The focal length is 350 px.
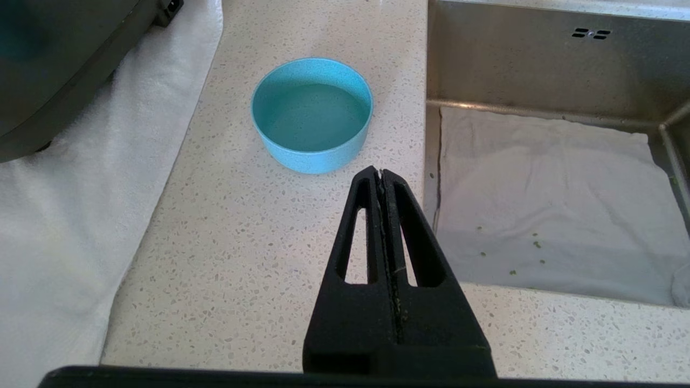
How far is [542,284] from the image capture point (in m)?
0.360

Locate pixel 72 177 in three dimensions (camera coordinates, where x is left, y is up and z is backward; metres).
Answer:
(0.260, 0.018, -0.326)

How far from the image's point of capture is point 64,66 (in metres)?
0.283

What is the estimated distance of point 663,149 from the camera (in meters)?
0.467

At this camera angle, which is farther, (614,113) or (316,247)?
(614,113)

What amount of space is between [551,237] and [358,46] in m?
0.326

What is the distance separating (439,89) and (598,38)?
0.193 metres

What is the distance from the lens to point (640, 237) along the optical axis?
0.404 meters

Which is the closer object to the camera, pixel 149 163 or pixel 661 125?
pixel 149 163

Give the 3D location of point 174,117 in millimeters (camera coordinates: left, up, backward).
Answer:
(187, 85, -375)

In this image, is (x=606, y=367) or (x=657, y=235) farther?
(x=657, y=235)

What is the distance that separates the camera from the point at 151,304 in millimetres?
299

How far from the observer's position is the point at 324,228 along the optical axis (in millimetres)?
330

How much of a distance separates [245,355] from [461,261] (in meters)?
0.229

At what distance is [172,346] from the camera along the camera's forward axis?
285mm

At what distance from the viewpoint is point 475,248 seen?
372 mm

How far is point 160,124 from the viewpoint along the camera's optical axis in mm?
368

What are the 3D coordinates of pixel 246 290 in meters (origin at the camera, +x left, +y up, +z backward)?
(0.088, -0.083, -0.305)

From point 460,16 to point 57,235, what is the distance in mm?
484

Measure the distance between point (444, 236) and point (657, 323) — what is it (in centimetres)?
19.3

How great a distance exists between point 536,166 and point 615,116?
170mm
